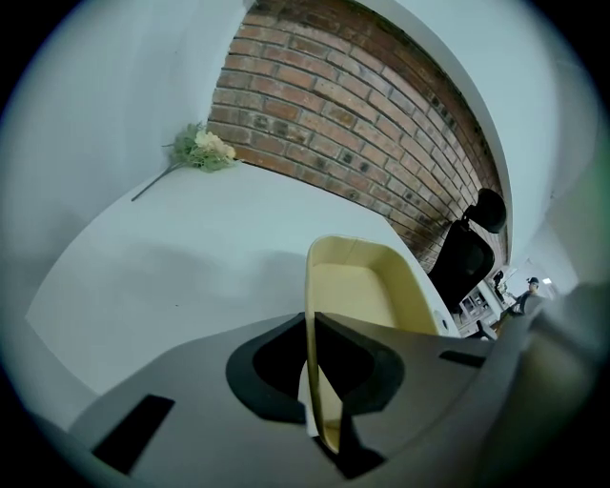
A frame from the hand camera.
Of the container seen at <357, 287> and the spot at pixel <324, 166>, the camera is closer to the container seen at <357, 287>.
The real-world distance between the spot at pixel <284, 287> and the container seen at <357, 287> is approximately 9 centimetres.
From the camera, the spot at pixel <334, 149> is more distant than the spot at pixel <284, 287> by 27 centimetres.
Of the spot at pixel <427, 271> and the spot at pixel <398, 129>, the one nearer the lens is the spot at pixel <398, 129>.
Measured in 3D, the distance from the spot at pixel <398, 129> to the spot at pixel <334, 149> is 27 centimetres.
The spot at pixel <400, 136> lies at roughly 41 centimetres from the camera.
The distance between the lens and the spot at pixel <369, 286> is 16 centimetres.
